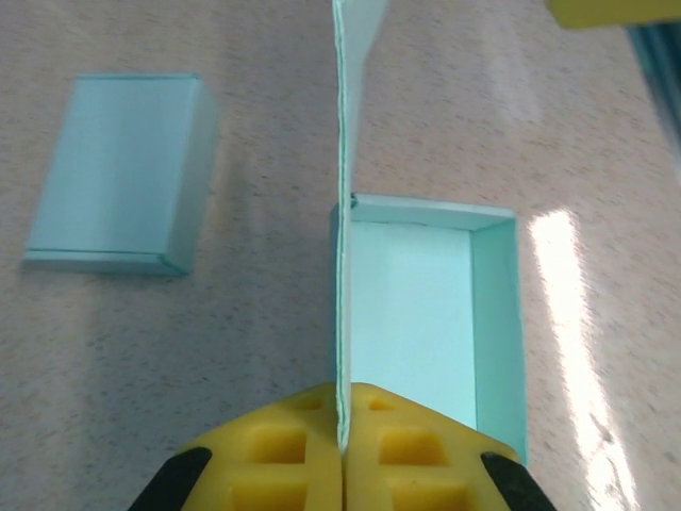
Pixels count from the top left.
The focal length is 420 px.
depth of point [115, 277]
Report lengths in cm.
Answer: 31.6 cm.
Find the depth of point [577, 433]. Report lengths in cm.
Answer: 26.2 cm.
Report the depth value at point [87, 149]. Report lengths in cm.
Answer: 30.1 cm.
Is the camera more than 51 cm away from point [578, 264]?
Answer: No.
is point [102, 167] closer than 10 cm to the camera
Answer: No.
